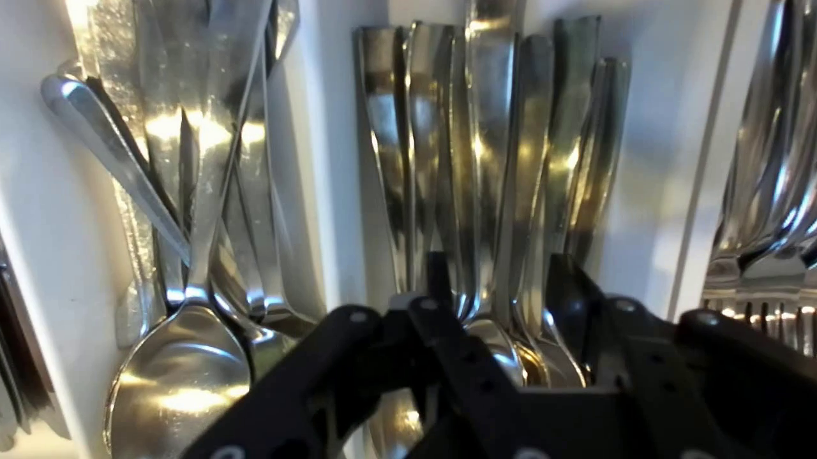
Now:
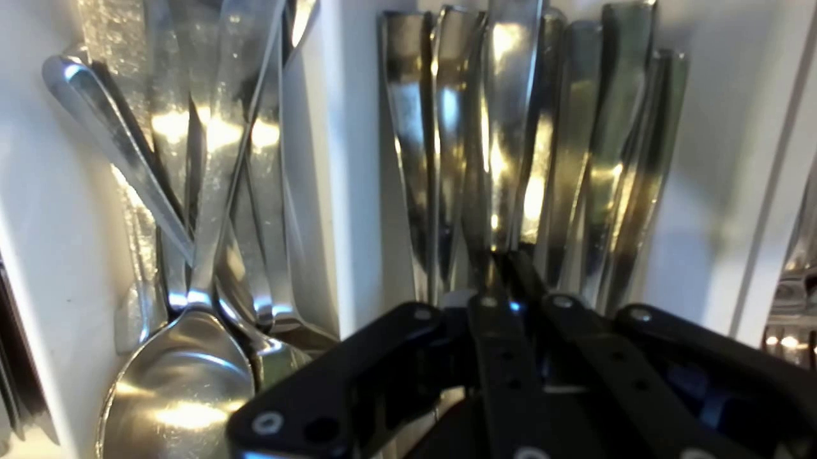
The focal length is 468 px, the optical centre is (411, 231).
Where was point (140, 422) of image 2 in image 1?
[144, 410]
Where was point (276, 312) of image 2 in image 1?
[267, 304]
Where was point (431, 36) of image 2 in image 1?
[404, 47]
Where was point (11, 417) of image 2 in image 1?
[17, 411]
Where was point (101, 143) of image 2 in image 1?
[98, 154]
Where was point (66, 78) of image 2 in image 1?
[64, 94]
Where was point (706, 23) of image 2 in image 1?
[643, 35]
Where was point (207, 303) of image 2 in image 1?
[203, 298]
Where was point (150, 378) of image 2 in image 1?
[152, 368]
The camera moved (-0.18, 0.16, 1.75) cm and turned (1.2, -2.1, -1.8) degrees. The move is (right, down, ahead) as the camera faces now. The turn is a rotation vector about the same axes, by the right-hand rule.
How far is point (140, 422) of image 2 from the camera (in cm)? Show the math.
Match in image 1: (144, 410)
Lens distortion: small
With the camera's turn undone = (144, 410) rotated by (-1.2, 2.1, 1.8) degrees = (159, 409)
Shift in x = 159 - 140 = 19 px
Pixels from centre = 159 - 411 = -252 px
Depth = (focal length * move right - pixels from centre * move ahead) / shift = (468 * (-0.18) - (-252) * 1.75) / 19 = (-84.24 - (-441)) / 19 = 356.76 / 19 = 18.8 cm
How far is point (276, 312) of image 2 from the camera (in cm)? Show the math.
Match in image 1: (267, 304)
Lens distortion: small
With the camera's turn undone = (267, 304) rotated by (-1.2, 2.1, 1.8) degrees = (283, 309)
Shift in x = 283 - 276 = 7 px, too small to triangulate
Estimated depth ~ 18.8 cm
